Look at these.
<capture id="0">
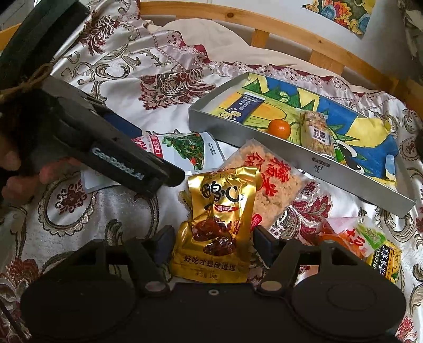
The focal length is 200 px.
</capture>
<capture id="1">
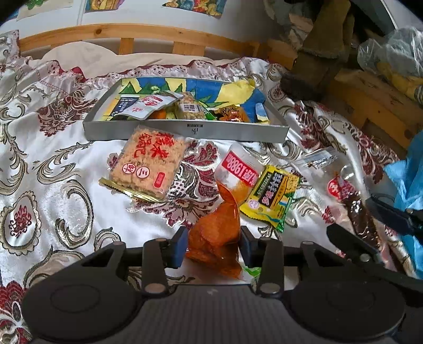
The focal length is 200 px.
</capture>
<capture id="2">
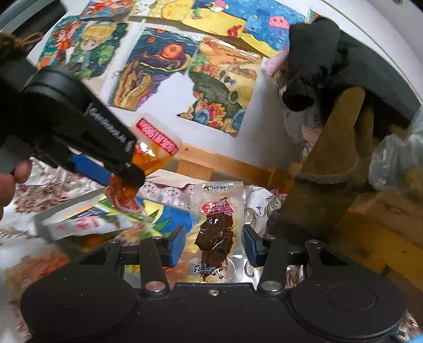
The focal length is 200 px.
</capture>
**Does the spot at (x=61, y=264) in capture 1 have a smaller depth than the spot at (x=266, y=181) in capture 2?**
Yep

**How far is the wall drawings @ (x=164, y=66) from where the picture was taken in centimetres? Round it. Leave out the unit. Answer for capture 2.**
64

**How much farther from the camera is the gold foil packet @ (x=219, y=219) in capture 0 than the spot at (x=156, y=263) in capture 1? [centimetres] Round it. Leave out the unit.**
6

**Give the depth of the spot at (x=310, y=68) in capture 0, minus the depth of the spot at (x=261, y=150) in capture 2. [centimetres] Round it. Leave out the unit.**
-31

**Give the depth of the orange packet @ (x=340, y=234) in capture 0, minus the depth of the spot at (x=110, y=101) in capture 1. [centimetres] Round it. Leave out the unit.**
-19

